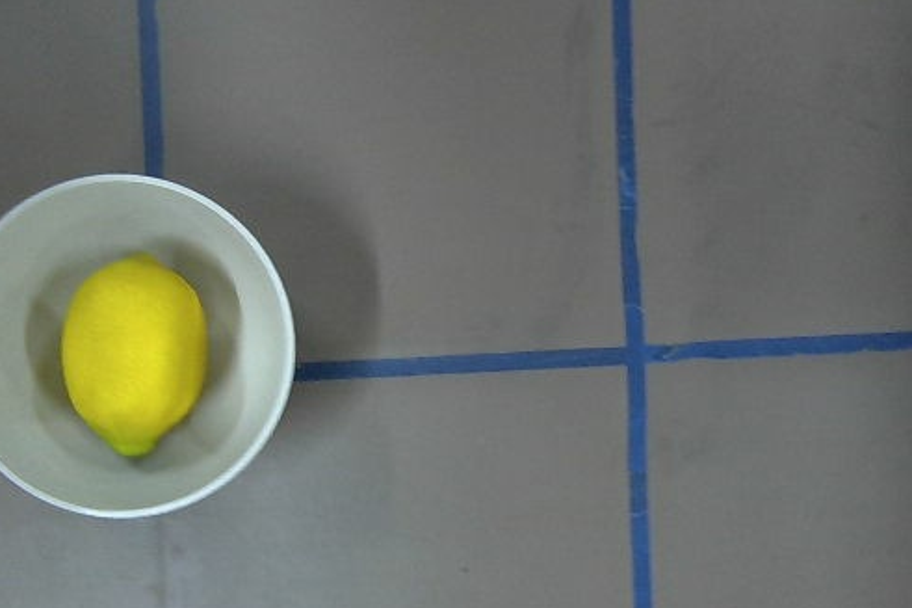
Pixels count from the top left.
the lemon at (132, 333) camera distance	39 cm
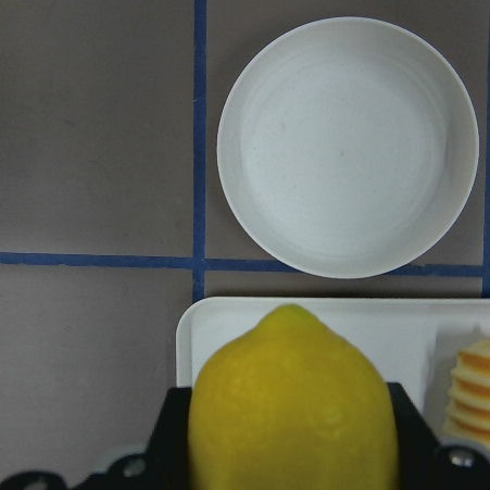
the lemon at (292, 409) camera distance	13 cm
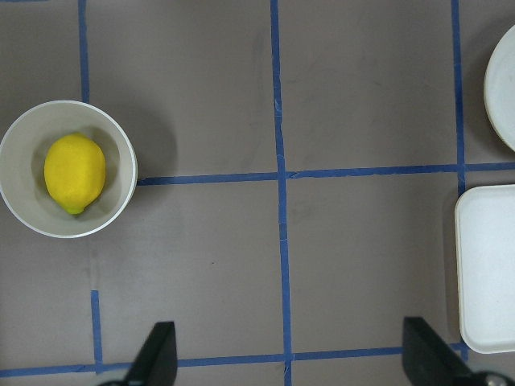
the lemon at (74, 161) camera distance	42 cm
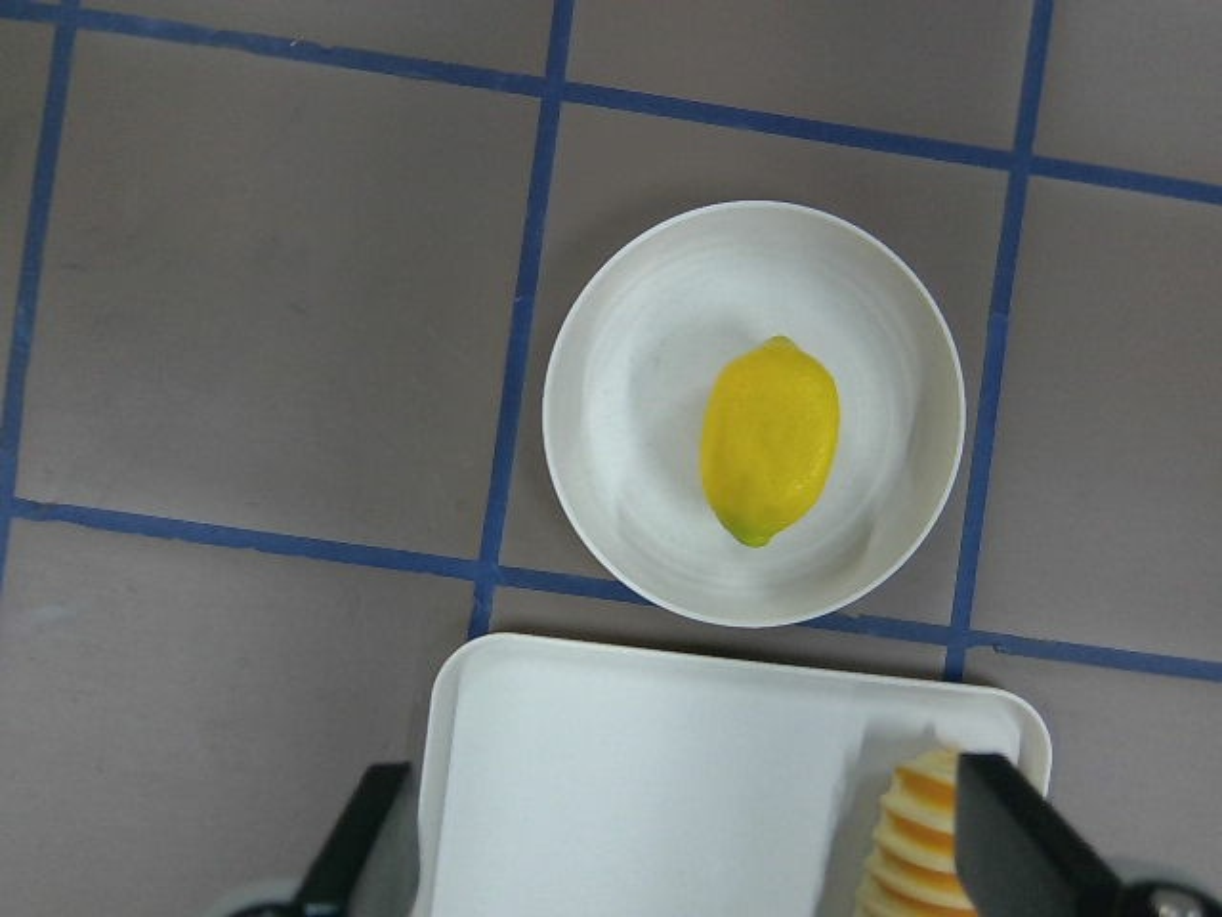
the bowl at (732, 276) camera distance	43 cm
